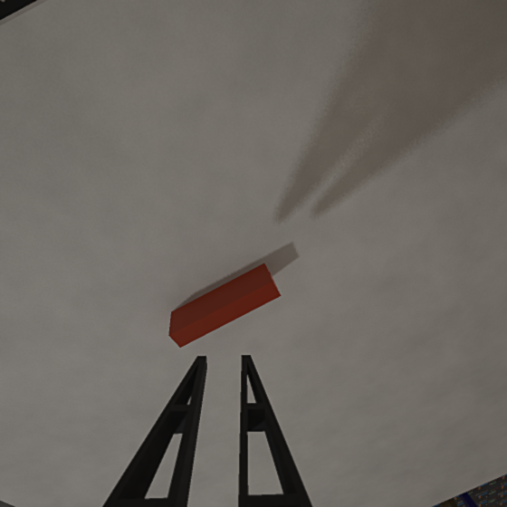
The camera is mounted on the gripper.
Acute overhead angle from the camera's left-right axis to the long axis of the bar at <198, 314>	26 degrees
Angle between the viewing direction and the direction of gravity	29 degrees
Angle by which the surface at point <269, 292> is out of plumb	90 degrees
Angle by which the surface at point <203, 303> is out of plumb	0 degrees
